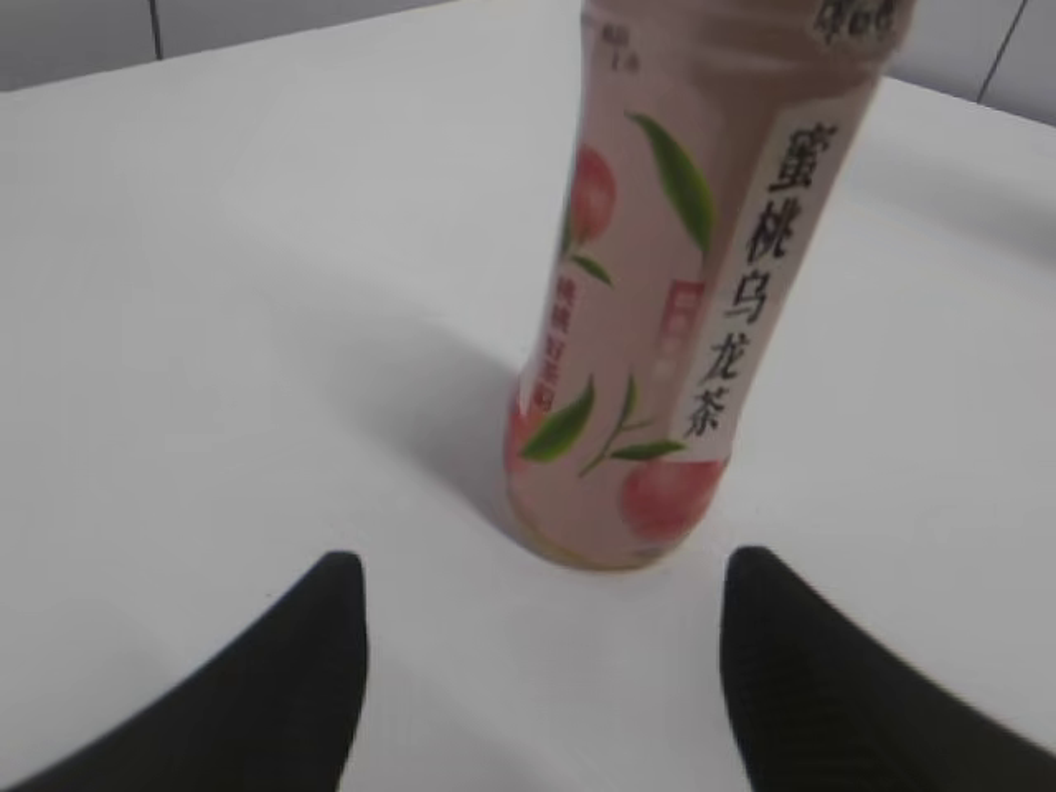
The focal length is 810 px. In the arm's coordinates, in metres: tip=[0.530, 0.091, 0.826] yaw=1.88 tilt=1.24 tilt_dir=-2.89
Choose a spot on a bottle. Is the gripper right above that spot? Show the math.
Bottle: pixel (703, 282)
Going straight down, the gripper lands: below the image
Offset right in the image ≈ 0.031 m
Offset up in the image ≈ 0.075 m
Image right, in the arm's axes = (cos(yaw), sin(yaw)) = (cos(1.88), sin(1.88)) = (-0.304, 0.953)
Image up, in the arm's axes = (-sin(yaw), cos(yaw)) = (-0.953, -0.304)
Move = offset right × image right + offset up × image up = 0.031 × (-0.304, 0.953) + 0.075 × (-0.953, -0.304) = (-0.081, 0.007) m
New position = tip + move = (0.530, 0.091) + (-0.081, 0.007) = (0.449, 0.098) m
Length of the move = √((-0.081)² + 0.007²) = 0.081 m
Lined up (within 0.02 m)? 0.081 ≥ 0.02, so no
